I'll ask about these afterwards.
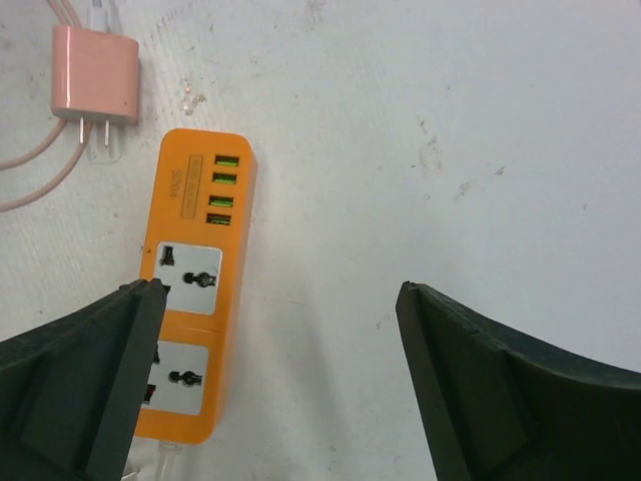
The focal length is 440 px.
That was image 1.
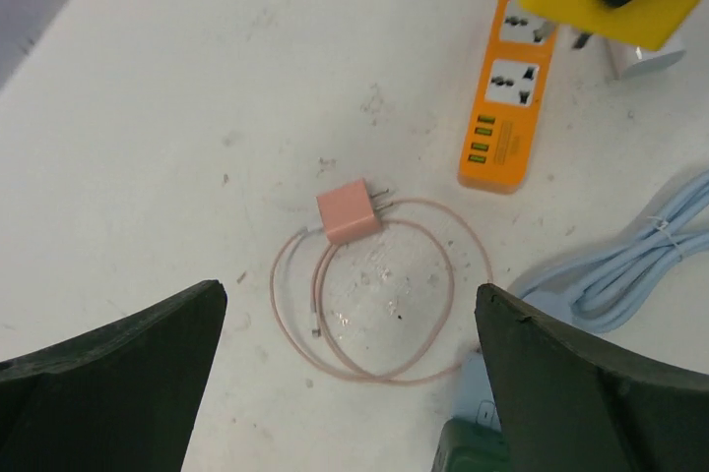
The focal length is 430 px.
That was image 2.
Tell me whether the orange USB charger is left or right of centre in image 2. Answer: right
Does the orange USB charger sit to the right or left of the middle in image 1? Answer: left
